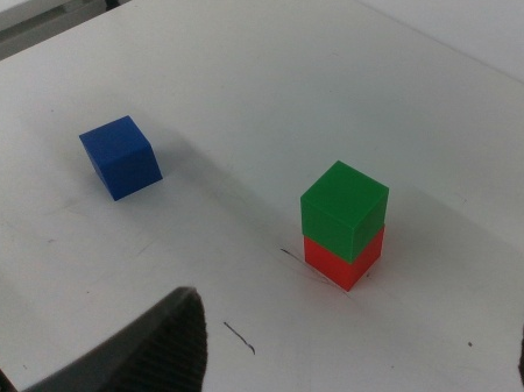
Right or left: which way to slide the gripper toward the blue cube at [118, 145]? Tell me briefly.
From what I can see, left.
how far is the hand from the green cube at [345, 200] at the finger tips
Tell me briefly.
Roughly 10.6 inches.
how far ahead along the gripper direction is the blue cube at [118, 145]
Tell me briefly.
About 14.4 inches.
